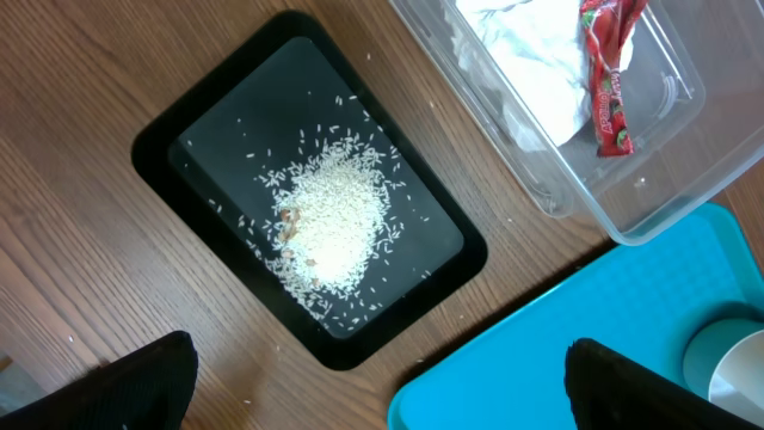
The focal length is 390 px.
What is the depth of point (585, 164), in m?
0.38
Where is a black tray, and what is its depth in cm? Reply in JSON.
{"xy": [264, 99], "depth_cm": 34.2}
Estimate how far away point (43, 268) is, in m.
0.36
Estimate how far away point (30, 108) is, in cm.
32.9
